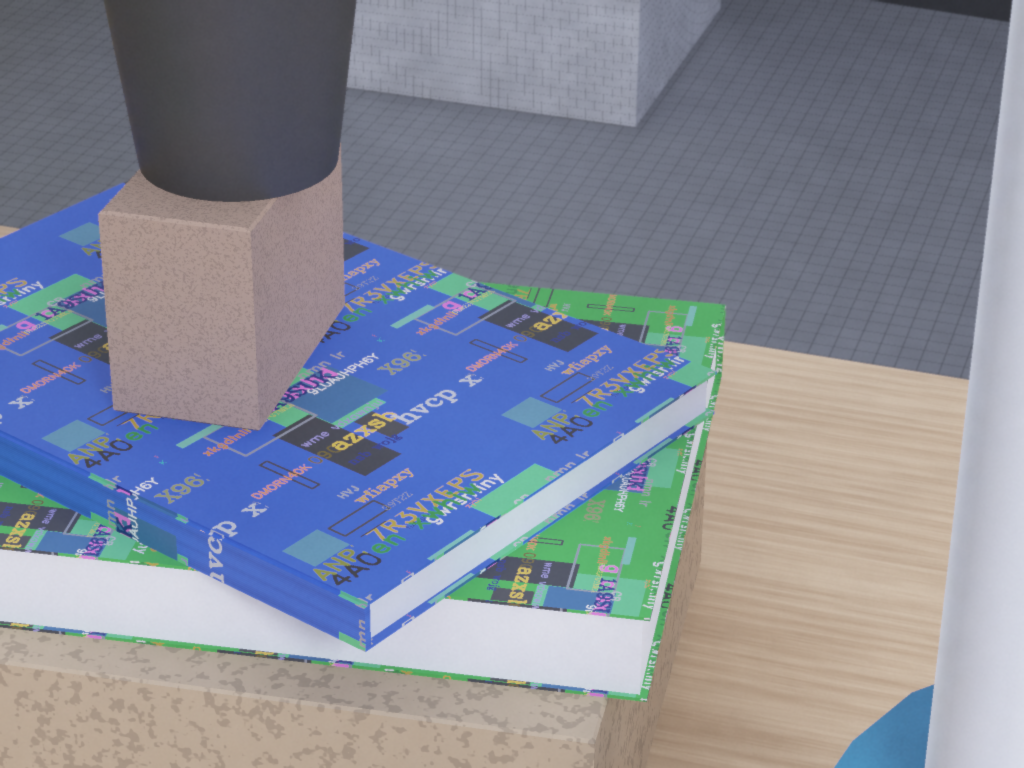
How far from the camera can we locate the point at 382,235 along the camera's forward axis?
311.2 centimetres

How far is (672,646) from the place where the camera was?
0.78 metres

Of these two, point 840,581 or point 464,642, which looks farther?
point 840,581

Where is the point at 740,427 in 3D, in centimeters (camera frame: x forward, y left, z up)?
(91.8, -8.2, -1.6)

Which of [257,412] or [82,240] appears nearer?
[257,412]

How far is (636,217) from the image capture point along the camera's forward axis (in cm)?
316.2

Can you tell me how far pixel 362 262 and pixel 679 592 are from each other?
5.50 inches

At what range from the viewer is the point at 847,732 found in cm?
76.2

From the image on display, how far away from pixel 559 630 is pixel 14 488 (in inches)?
6.02

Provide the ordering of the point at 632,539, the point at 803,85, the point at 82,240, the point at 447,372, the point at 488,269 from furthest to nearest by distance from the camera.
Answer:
the point at 803,85 > the point at 488,269 > the point at 82,240 > the point at 447,372 > the point at 632,539

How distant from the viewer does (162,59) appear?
643 millimetres

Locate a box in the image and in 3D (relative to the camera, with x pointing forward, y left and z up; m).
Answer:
(217,298), at (0.662, 0.076, 0.022)

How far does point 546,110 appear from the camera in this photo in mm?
3424

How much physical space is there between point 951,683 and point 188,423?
274 mm

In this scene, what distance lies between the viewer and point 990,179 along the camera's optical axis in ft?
10.72

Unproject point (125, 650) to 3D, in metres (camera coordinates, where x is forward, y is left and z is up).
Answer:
(0.660, 0.099, -0.068)

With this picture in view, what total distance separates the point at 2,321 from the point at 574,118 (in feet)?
8.91

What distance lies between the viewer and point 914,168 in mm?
3296
